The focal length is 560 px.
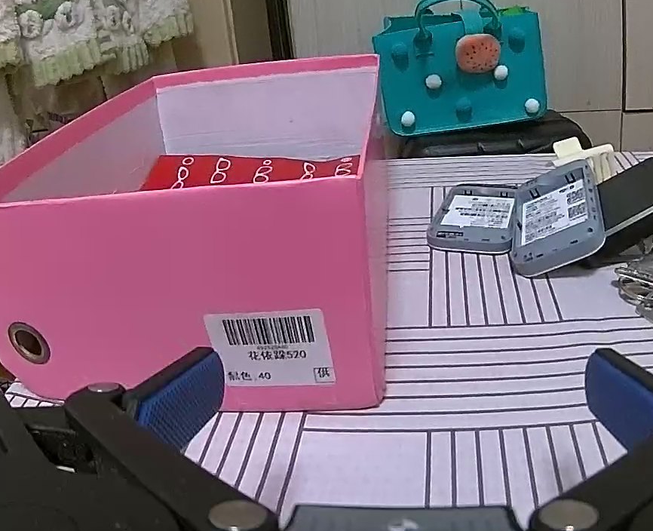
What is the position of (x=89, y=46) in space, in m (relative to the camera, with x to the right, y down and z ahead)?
(-0.455, -0.394, 0.928)

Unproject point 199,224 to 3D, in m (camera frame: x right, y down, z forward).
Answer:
(-0.048, -0.015, 0.208)

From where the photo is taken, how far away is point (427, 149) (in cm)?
97.9

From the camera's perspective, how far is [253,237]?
8.20 inches

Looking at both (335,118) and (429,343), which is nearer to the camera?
(429,343)

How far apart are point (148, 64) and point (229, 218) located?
3.765 ft

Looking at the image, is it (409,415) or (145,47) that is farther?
(145,47)

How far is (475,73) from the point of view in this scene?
0.94 m

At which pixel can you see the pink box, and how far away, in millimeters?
(182, 269), 219 millimeters

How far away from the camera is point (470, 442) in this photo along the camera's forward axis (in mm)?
225

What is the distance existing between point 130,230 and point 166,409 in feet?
0.38

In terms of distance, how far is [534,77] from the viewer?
93.1cm

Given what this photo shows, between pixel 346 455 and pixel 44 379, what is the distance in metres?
0.16

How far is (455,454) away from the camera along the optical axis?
220 millimetres

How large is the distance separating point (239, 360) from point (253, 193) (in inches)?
3.13

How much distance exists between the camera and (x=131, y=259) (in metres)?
0.22

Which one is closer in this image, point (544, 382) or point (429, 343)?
point (544, 382)

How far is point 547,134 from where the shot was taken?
95.6 centimetres
